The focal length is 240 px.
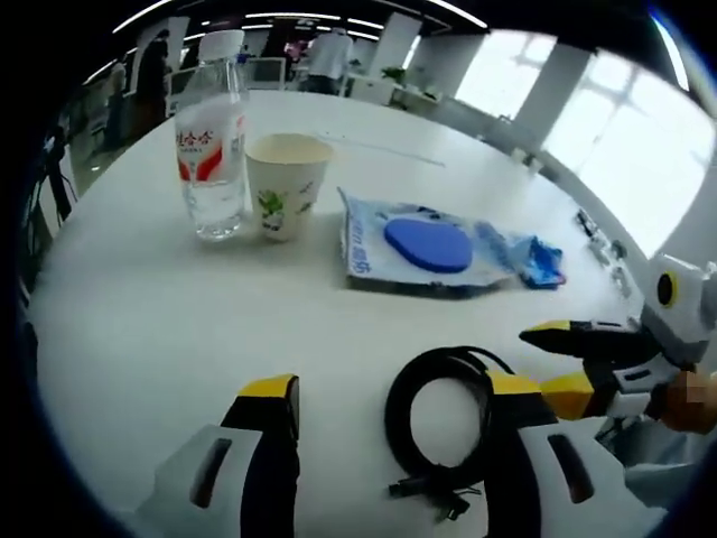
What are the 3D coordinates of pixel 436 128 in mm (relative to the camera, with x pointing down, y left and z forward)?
(-594, -222, 808)

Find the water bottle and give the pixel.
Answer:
(212, 140)

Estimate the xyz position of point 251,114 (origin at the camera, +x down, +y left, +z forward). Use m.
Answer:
(-0.389, 0.314, 0.413)

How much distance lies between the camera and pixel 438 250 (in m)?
0.244

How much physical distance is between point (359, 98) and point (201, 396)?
10.626 ft

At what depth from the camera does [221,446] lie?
47 mm

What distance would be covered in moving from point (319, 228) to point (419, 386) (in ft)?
0.558

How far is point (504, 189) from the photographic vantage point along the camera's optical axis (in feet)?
1.775

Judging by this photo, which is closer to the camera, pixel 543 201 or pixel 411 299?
pixel 411 299

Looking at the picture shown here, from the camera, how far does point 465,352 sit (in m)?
0.177

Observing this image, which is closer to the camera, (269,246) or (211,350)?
(211,350)

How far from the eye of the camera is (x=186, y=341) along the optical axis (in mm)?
119

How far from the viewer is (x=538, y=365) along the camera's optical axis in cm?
20.0

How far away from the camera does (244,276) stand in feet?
0.550

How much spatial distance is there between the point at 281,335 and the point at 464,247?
0.703 feet

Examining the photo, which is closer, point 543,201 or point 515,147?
point 543,201

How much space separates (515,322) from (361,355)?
0.179 m

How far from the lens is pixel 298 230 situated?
203 millimetres
